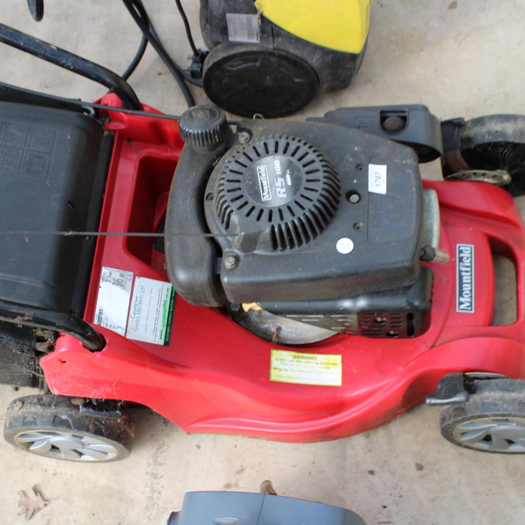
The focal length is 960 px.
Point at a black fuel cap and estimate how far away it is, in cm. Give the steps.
Location: (204, 126)
Endpoints: (179, 126), (228, 126)
Span in pixels = 228 - 179 = 49 px
True span ~ 5.8 cm
Distance = focal length * true span / span in pixels = 960 * 5.8 / 49 = 113.6 cm
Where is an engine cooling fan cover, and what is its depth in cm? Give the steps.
Location: (272, 194)
Endpoints: (204, 208), (338, 180)
Span in pixels = sqrt((338 - 204)**2 + (208 - 180)**2) = 137 px
True span ~ 15.5 cm
Distance = focal length * true span / span in pixels = 960 * 15.5 / 137 = 108.6 cm
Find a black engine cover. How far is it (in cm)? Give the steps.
Location: (314, 213)
Endpoints: (205, 212), (421, 213)
Span in pixels = sqrt((421 - 205)**2 + (213 - 212)**2) = 216 px
True span ~ 24.5 cm
Distance = focal length * true span / span in pixels = 960 * 24.5 / 216 = 108.9 cm
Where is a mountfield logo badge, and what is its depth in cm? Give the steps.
Location: (465, 278)
Endpoints: (464, 244), (465, 312)
Span in pixels = sqrt((465 - 464)**2 + (312 - 244)**2) = 68 px
True span ~ 9.1 cm
Distance = focal length * true span / span in pixels = 960 * 9.1 / 68 = 128.5 cm
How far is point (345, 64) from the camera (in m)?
1.52
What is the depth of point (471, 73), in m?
1.65
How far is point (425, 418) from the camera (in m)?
1.42
